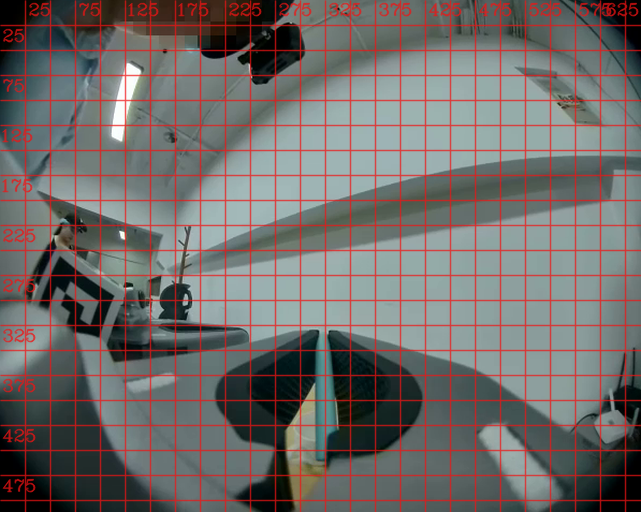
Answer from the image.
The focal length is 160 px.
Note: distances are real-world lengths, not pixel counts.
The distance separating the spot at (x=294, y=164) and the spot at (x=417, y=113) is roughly 65.2 cm.
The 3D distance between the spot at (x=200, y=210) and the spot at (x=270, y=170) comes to 131.7 cm.
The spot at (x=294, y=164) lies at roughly 81.4 cm from the camera.
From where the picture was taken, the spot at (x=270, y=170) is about 94.3 cm away.
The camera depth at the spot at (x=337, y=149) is 66.8 cm.
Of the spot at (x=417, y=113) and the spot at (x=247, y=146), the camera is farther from the spot at (x=247, y=146).
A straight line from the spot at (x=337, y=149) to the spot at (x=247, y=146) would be 116.0 cm long.
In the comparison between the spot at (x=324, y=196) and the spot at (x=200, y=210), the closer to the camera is the spot at (x=324, y=196).
